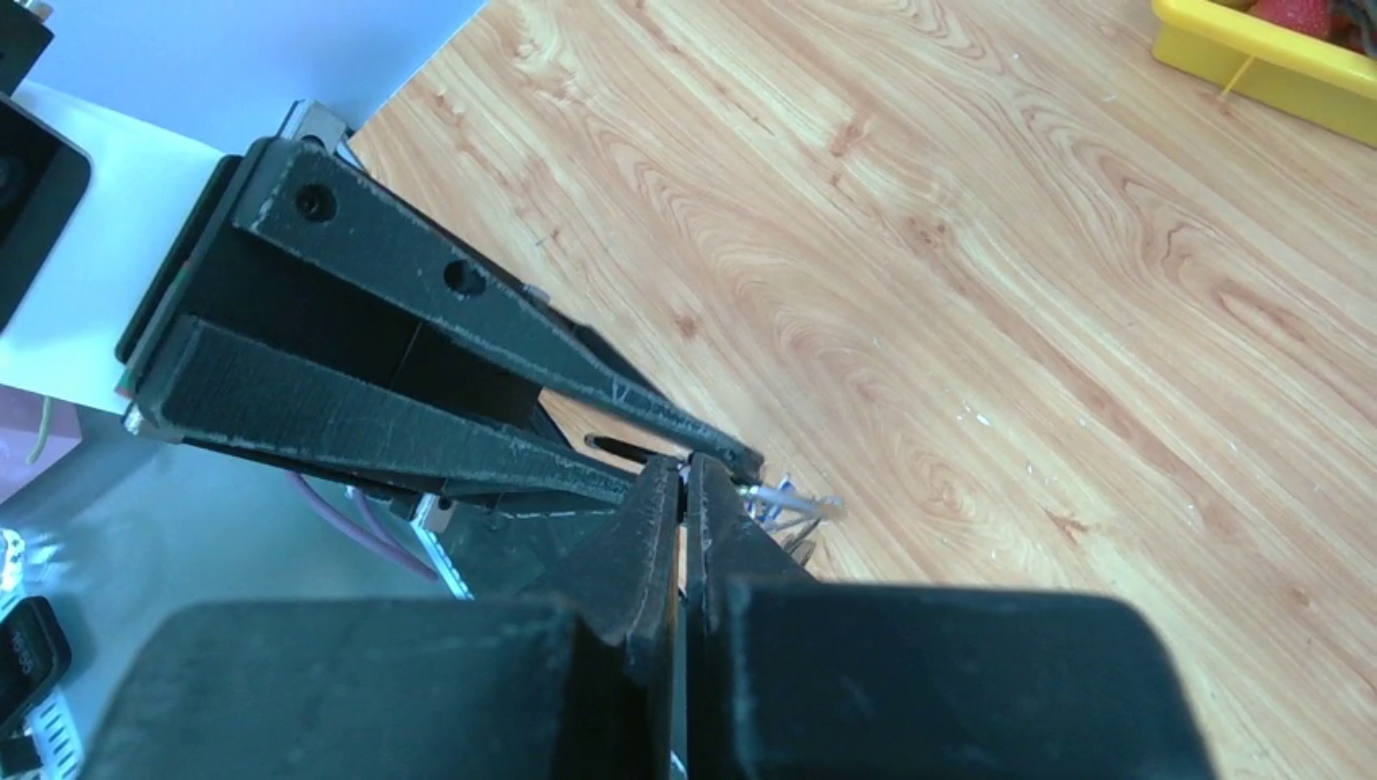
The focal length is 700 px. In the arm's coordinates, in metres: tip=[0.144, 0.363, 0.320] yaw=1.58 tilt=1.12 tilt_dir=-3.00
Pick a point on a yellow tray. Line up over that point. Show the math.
Yellow tray: at (1293, 72)
Going straight down, the gripper lands at: (807, 520)
Gap right in the picture: about 0.274 m
Gap up in the picture: about 0.231 m
Picture right, in the arm's axes = (cos(yaw), sin(yaw)) = (cos(1.58), sin(1.58)) = (-0.009, 1.000)
Picture up, in the arm's axes = (-sin(yaw), cos(yaw)) = (-1.000, -0.009)
Move = gap right * picture right + gap up * picture up = 0.274 * (-0.009, 1.000) + 0.231 * (-1.000, -0.009) = (-0.233, 0.272) m
Goal = tip + move = (0.144, 0.363) + (-0.233, 0.272) = (-0.089, 0.635) m
Distance to move = sqrt((-0.233)^2 + 0.272^2) = 0.358 m
Lined up before moving (within 0.02 m)? 0.358 >= 0.02, so no
